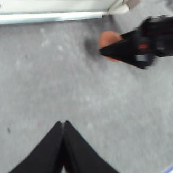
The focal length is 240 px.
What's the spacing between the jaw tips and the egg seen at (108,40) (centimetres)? 34.8cm
